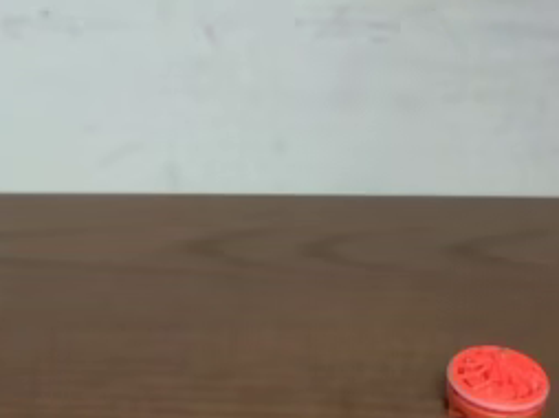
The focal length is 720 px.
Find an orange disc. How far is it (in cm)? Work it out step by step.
Position in the image: (498, 379)
Edge pixels: (447, 385), (549, 385)
Size in pixels = 549 - 447 = 102 px
Physical size ≈ 5.1 cm
Distance from the camera = focal length * physical size / size in pixels = 720 * 5.1 / 102 = 36.0 cm
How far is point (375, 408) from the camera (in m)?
0.383
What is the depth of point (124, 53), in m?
0.552
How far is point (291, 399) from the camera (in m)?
0.389
